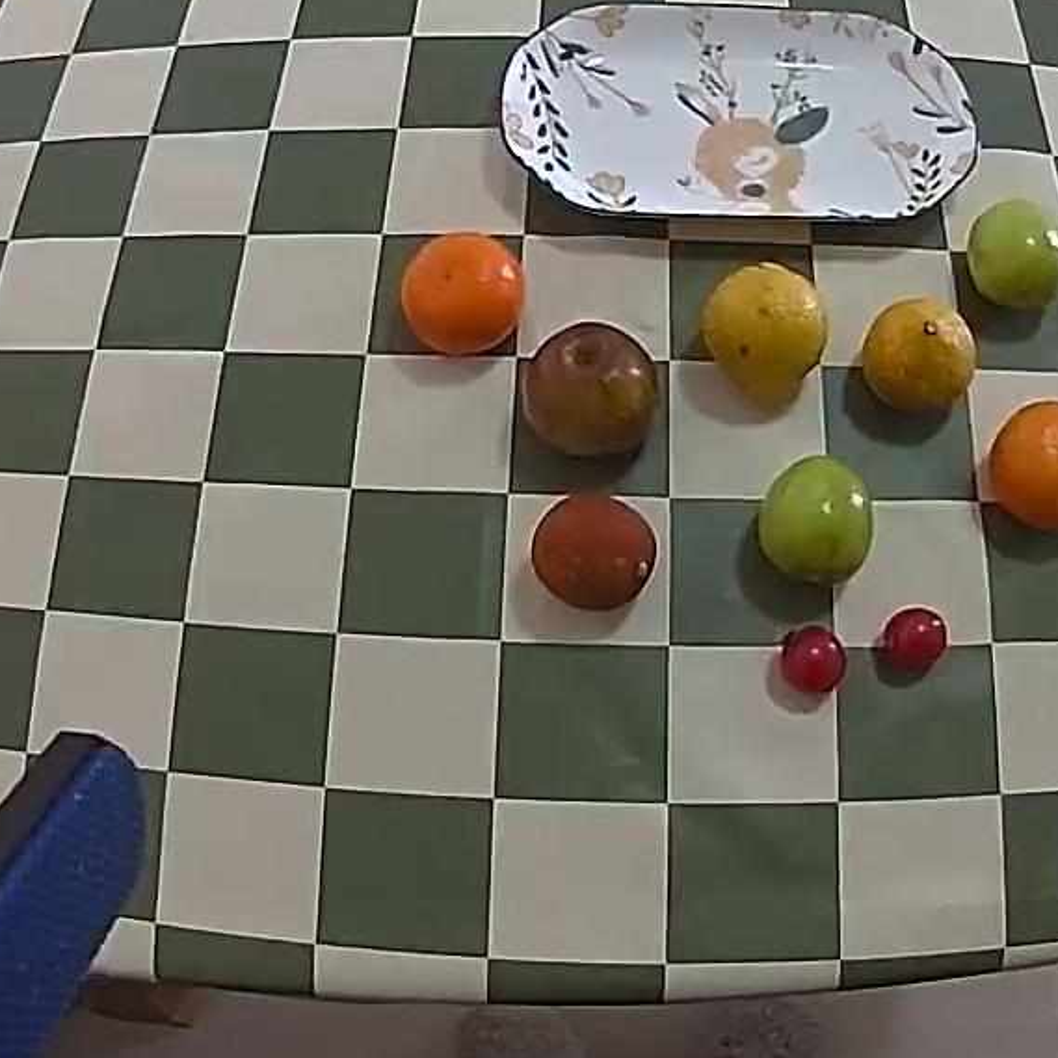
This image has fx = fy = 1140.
Would the oval plate at x=642, y=105 take up more room on the table than the small orange fruit at x=456, y=290?
Answer:
yes
If a slot were just wide enough for the oval plate at x=642, y=105 to pass through, could the small orange fruit at x=456, y=290 pass through it too?
Answer:
yes
